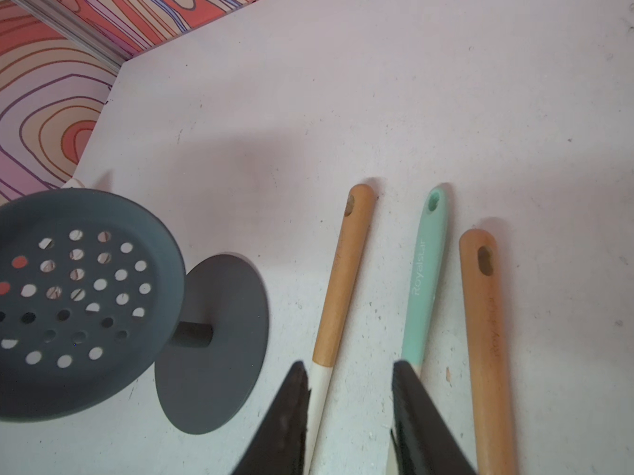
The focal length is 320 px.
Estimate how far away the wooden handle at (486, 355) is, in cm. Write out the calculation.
Real size ≈ 2.2 cm
Edge pixels: (469, 357), (508, 353)
Apparent size = √((508 − 469)² + (357 − 353)²) = 39 px
Depth = focal length × real size ÷ apparent size = 320 × 2.2 ÷ 39 = 18.1 cm
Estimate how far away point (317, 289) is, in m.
0.258
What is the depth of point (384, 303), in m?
0.231
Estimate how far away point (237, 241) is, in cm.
32.1
